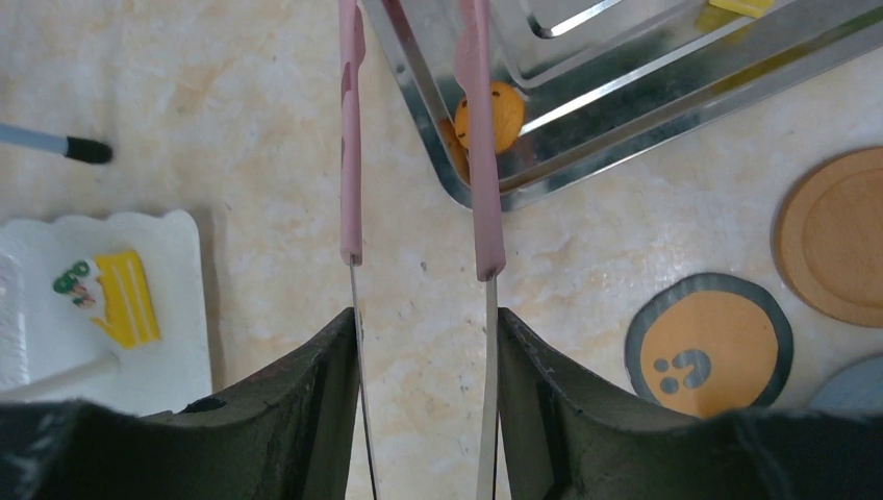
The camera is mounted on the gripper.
- Which way should the camera turn, right or left, for the brown coaster at (837, 235) to leave the frame before whatever is at the centre of the current view does?
- Left.
- Would the brown coaster at (837, 235) mostly fit inside a crop of the image's right half?
- Yes.
